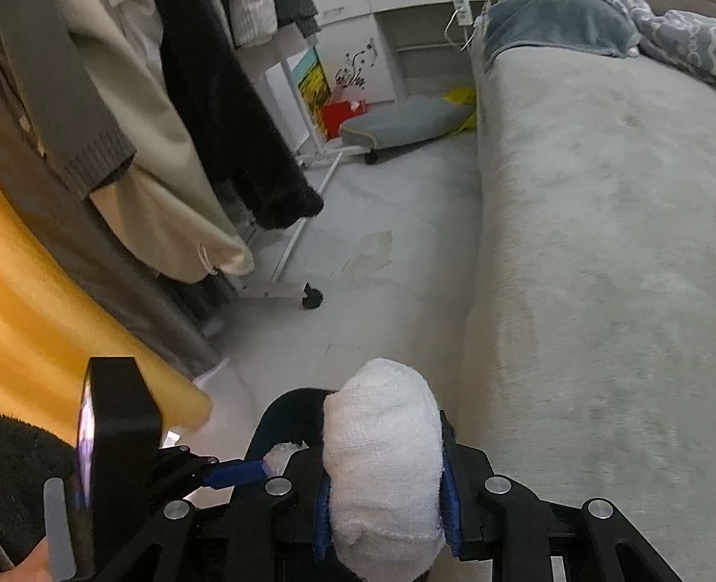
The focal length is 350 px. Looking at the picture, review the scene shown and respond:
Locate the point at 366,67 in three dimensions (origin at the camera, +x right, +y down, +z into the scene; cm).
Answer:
(1.6, -100.9, 131.7)

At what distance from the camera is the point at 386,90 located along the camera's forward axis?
55.04 inches

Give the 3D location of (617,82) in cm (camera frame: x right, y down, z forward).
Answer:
(39.6, -35.4, 35.9)

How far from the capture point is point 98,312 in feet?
1.611

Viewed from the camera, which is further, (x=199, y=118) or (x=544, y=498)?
(x=199, y=118)

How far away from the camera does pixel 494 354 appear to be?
0.191m

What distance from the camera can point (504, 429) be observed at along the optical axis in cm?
15.2

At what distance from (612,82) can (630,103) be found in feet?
0.341

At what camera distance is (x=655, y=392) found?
114 millimetres

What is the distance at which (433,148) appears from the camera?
116.6cm

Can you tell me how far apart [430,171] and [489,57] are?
1.464ft

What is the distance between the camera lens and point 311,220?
107.0 centimetres

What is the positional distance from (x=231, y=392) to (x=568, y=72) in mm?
934

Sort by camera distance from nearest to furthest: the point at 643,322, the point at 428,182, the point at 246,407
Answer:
the point at 643,322 → the point at 246,407 → the point at 428,182

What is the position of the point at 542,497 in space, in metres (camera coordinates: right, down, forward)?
(0.079, 0.088, 0.113)

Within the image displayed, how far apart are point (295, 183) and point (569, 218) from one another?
0.409 m

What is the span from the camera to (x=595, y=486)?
0.103m

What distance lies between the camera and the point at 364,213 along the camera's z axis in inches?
39.91

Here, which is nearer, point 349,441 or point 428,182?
point 349,441

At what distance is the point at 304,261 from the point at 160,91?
0.648 metres

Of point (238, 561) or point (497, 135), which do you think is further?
point (497, 135)

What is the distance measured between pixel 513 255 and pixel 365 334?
530 millimetres

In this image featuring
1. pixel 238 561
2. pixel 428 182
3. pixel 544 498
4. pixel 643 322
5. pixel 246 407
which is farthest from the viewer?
pixel 428 182
